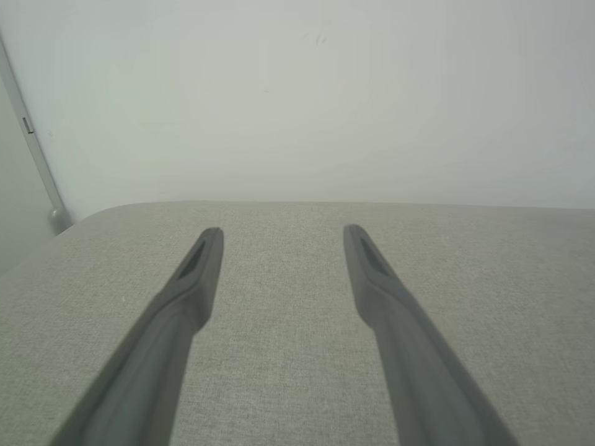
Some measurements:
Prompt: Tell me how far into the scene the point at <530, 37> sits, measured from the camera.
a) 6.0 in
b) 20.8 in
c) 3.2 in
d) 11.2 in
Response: b) 20.8 in

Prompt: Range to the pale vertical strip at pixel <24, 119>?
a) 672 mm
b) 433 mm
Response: a) 672 mm

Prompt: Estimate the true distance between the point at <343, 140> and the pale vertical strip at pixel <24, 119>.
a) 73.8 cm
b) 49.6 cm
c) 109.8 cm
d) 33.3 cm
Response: a) 73.8 cm

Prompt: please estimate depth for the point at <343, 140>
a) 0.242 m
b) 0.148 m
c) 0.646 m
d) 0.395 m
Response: c) 0.646 m

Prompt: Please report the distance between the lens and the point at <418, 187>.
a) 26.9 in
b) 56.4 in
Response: a) 26.9 in

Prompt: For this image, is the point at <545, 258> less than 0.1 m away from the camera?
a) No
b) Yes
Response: a) No

